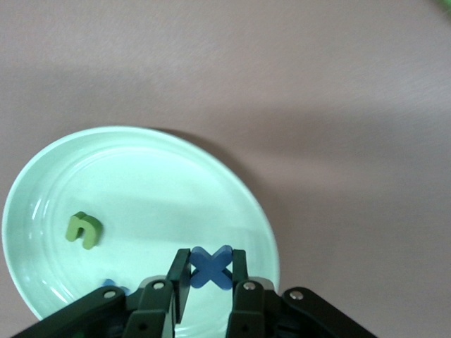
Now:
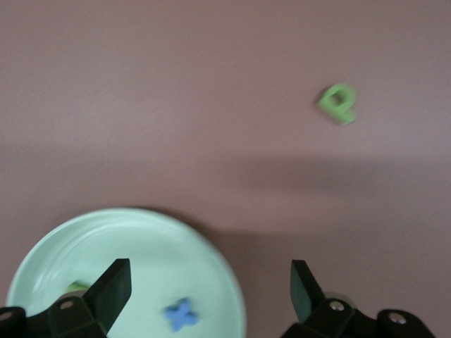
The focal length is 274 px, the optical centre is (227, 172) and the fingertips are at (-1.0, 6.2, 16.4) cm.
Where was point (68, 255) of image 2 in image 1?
[70, 181]
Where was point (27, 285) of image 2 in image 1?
[24, 210]
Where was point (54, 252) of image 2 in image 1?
[53, 175]
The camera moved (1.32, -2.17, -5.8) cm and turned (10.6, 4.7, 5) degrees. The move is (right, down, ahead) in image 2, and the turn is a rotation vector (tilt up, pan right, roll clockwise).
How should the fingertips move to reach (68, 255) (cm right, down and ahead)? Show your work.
Match in image 1: (70, 181)
Lens distortion: small
Without the rotation = (70, 181) rotated by (-10.6, -4.7, -5) degrees = (37, 251)
Parallax in x = 37 - 68 = -31 px
Pixels from centre = 37 - 227 = -190 px
Depth = (focal length · move right - pixels from centre · move ahead) / parallax = (274 · 1.32 - (-190) · (-5.8)) / (-31) = (361.68 - 1102) / (-31) = -740.32 / (-31) = 23.9 cm
Right of the camera ≈ -14.1 cm
Down from the camera ≈ 7.4 cm
From the fingertips = (right, down, depth) - fingertips = (-14.1, 7.4, 23.9) - (-1.0, 6.2, 16.4) = (-13.1, 1.2, 7.5) cm
Would closing now pinch that exact spot? no
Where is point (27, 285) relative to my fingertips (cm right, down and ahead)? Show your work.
Match in image 1: (24, 210)
Lens distortion: small
Without the rotation = (24, 210) rotated by (-10.6, -4.7, -5) degrees = (-18, 290)
Parallax in x = -18 - 27 = -45 px
Pixels from centre = -18 - 227 = -245 px
Depth = (focal length · move right - pixels from centre · move ahead) / parallax = (274 · 1.32 - (-245) · (-5.8)) / (-45) = (361.68 - 1421) / (-45) = -1059.32 / (-45) = 23.5 cm
Right of the camera ≈ -17.3 cm
Down from the camera ≈ 9.9 cm
From the fingertips = (right, down, depth) - fingertips = (-17.3, 9.9, 23.5) - (-1.0, 6.2, 16.4) = (-16.3, 3.7, 7.1) cm
Would closing now pinch that exact spot? no
